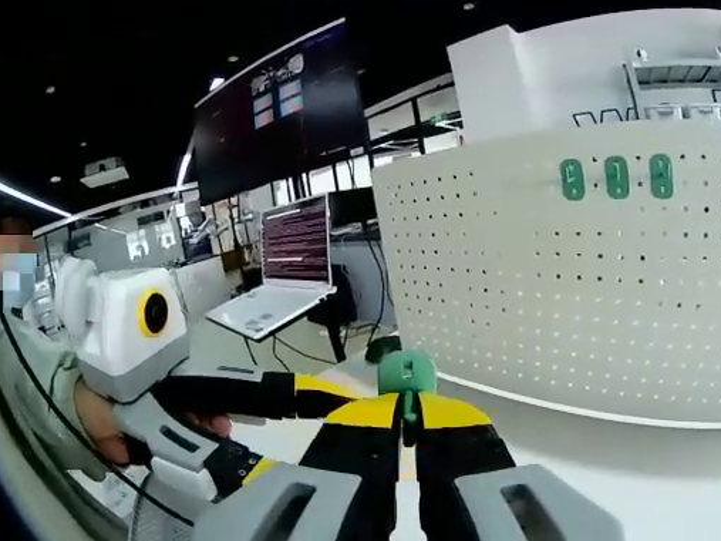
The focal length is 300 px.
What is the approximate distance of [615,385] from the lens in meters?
0.255

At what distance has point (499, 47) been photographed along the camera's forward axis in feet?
6.475

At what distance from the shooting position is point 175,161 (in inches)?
163.27

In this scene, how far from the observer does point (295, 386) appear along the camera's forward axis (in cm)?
18.2

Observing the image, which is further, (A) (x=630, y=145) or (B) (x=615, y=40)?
(B) (x=615, y=40)

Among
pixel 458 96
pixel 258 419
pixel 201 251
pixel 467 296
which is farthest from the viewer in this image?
pixel 201 251

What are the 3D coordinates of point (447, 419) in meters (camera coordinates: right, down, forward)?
(0.025, 0.047, 0.083)

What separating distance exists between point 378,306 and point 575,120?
2443 millimetres

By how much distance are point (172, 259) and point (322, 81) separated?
205.51 inches

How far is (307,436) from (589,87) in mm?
2965

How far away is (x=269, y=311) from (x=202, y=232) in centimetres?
419.9

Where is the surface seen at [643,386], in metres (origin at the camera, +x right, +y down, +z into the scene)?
(0.333, 0.152, 0.222)

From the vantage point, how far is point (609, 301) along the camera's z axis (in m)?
0.247

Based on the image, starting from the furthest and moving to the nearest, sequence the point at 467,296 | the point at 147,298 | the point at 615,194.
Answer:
the point at 467,296 > the point at 615,194 > the point at 147,298

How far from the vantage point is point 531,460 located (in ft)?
0.877

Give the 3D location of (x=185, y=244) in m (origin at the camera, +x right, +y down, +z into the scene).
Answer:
(-3.015, -0.397, 4.522)

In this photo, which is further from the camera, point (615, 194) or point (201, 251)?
point (201, 251)

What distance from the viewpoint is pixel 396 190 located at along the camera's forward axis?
453 mm

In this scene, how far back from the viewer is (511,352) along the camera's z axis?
0.372 metres

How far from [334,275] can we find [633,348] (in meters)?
2.665

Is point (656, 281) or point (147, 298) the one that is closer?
point (147, 298)

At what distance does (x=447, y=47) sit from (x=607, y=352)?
10.606ft

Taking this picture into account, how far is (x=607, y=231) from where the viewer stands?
23.1cm
